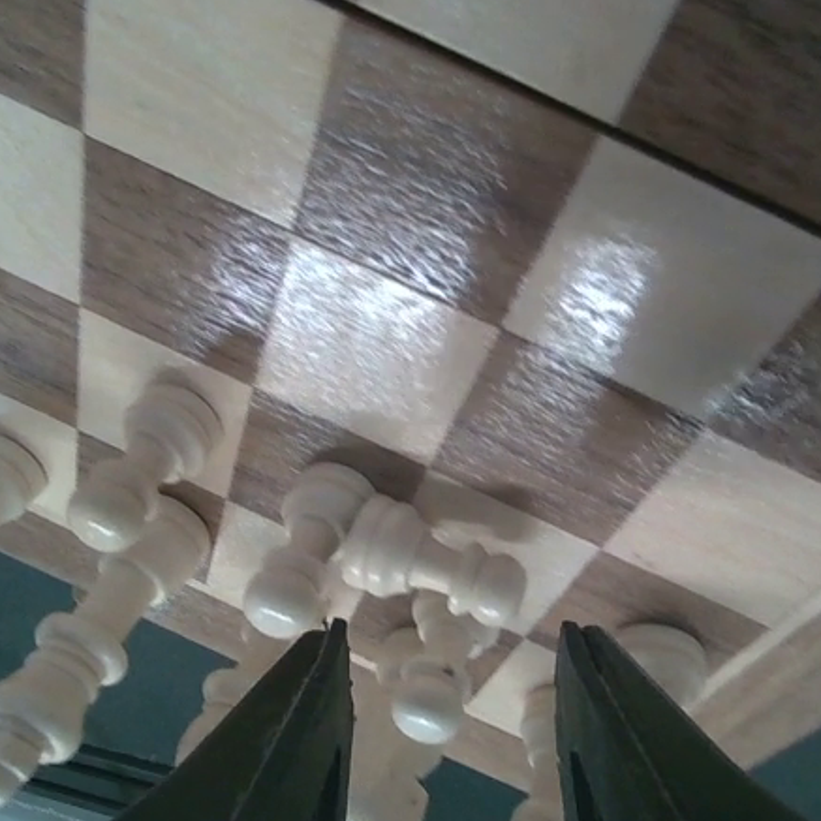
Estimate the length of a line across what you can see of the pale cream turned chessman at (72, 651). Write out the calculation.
Physical size ~ 1.5 cm
Edges: (39, 624), (112, 684)
Apparent size = sqrt((112 - 39)**2 + (684 - 624)**2) = 94 px
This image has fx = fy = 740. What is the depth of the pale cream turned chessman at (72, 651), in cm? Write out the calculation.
Distance from the camera = focal length * physical size / apparent size = 740 * 1.5 / 94 = 11.8 cm
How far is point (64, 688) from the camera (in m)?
0.11
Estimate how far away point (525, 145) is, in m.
0.08
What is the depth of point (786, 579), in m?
0.11
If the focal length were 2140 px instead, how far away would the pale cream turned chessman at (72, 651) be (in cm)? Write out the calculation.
Distance from the camera = focal length * physical size / apparent size = 2140 * 1.5 / 94 = 34.1 cm
